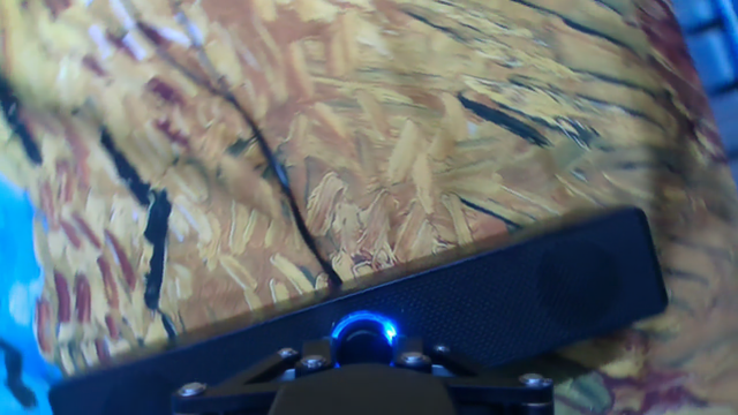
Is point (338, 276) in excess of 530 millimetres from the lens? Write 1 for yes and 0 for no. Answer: 0
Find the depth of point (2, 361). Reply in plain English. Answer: Close to 311 millimetres.
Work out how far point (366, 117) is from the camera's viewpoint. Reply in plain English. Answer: 319 millimetres.
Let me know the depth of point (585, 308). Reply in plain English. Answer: That's 269 millimetres.
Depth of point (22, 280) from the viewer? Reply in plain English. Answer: Approximately 312 millimetres.
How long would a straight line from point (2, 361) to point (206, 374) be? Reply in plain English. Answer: Somewhere around 147 millimetres.
